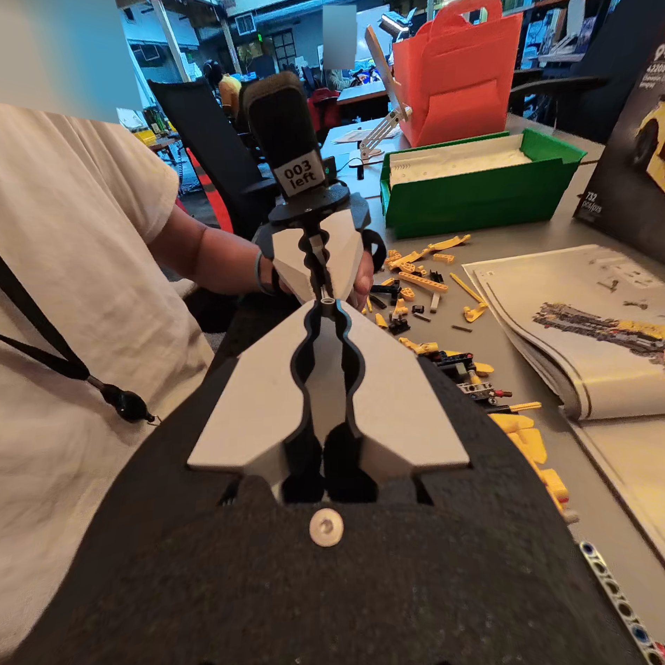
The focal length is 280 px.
Question: Distance of point (75,247) from the lens? (in cm) Round it. Say it as you would aloud.
Answer: twenty-four centimetres

Question: Measure how far point (258,212) and point (585,163) are from each other. (in cm) Round it. Say it as you would aloud.
Answer: one hundred six centimetres

Question: What's the depth of point (446,396) in this frame? (in cm) Round it. Say it as you would aloud.
Answer: eight centimetres

Question: Let me check the distance from point (501,394) to point (75,247). (in cm) Round it. Say it as you would aloud.
Answer: forty centimetres

Question: Say whether point (585,163) is located less than 50 centimetres from the camera that shot this.
Answer: no

Question: Estimate the distance between the camera and point (648,68). (in cm) Round it. Say it as you would aloud.
Answer: thirty-five centimetres

Question: Can you tell how far point (142,48) is from the camera? (in cm) Round it. Say it as you would aloud.
Answer: four hundred seventy-five centimetres

Question: does point (501,394) sit closer to the lens than point (258,212) does
Answer: yes

